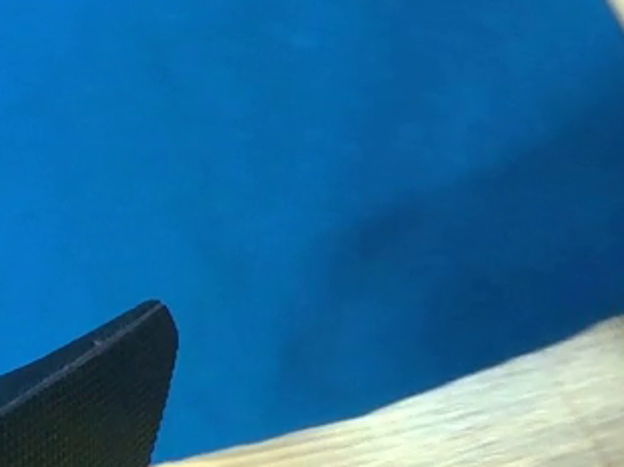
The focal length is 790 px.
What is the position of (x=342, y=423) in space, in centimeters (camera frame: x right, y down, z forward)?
(0.8, 4.9, 20.5)

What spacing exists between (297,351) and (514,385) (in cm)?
5.6

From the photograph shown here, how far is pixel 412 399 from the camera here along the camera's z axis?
0.636ft

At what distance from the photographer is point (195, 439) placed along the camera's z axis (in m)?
0.229

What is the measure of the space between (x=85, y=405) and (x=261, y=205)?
8.6 centimetres

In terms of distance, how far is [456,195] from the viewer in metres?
0.173

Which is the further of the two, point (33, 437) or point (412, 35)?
point (412, 35)

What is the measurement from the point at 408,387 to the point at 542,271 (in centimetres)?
4.6

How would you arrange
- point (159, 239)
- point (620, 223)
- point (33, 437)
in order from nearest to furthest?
point (33, 437), point (620, 223), point (159, 239)

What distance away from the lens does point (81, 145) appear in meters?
0.219

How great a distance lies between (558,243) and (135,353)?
8.8cm

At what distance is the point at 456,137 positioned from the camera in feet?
0.554

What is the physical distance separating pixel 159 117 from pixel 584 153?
0.106m

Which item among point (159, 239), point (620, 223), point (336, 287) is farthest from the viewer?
point (159, 239)

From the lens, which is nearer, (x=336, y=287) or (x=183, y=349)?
(x=336, y=287)

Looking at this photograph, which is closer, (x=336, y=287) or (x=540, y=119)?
(x=540, y=119)

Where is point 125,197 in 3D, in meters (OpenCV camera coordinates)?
(-0.048, -0.010, 0.216)

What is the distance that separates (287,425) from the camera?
0.212 meters

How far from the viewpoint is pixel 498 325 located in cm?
17.7

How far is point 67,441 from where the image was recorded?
0.375ft

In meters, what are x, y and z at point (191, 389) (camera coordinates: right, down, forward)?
(-0.032, 0.043, 0.224)

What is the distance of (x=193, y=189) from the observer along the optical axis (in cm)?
20.6

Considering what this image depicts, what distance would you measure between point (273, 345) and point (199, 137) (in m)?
0.056
